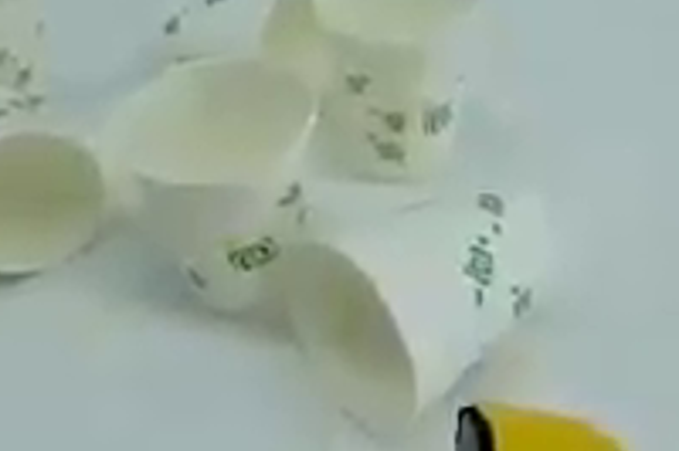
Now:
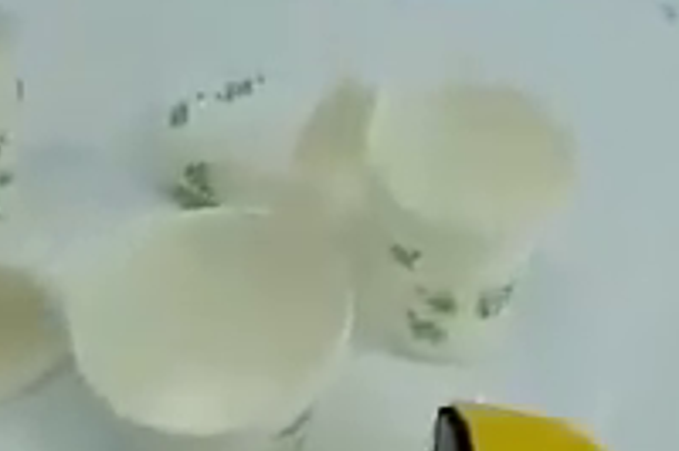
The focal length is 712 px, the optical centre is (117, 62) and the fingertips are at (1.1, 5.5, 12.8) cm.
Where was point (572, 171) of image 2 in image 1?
[476, 0]
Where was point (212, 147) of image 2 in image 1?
[199, 44]
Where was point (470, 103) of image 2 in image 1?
out of view
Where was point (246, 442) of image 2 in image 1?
[255, 197]
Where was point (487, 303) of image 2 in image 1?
[432, 120]
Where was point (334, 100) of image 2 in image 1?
out of view
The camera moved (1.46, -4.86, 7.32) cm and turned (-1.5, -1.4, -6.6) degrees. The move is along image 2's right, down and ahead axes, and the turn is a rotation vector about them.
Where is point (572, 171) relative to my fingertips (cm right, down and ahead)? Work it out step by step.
Match in image 1: (476, 0)
Lens distortion: too large to triangulate
Estimated depth ≈ 18.9 cm
Right of the camera ≈ 14.3 cm
Down from the camera ≈ 3.4 cm
Offset = (right, down, depth) − fingertips = (14.3, 3.4, 18.9) − (1.1, 5.5, 12.8) = (13.2, -2.1, 6.1) cm
Between the fingers? no
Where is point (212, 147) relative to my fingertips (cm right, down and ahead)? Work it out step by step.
Match in image 1: (199, 44)
Lens distortion: small
Without the rotation = (199, 44) rotated by (1.5, 1.4, 6.6) degrees = (219, 36)
Disparity in y = 36 − 147 = -111 px
Pixels from centre = 36 − 62 = -26 px
Depth = (focal length × move down − pixels from centre × move ahead) / disparity = (712 × (-4.86) − (-26) × 7.32) / (-111) = (-3460.32 − (-190.32)) / (-111) = -3270 / (-111) = 29.5 cm
Right of the camera = (x − centre x) × depth / focal length = (212 − 117) × 29.5 / 712 = 3.9 cm
Down from the camera = (y − centre y) × depth / focal length = (147 − 62) × 29.5 / 712 = 3.5 cm
Offset = (right, down, depth) − fingertips = (3.9, 3.5, 29.5) − (1.1, 5.5, 12.8) = (2.8, -2.0, 16.7) cm
Between the fingers? no
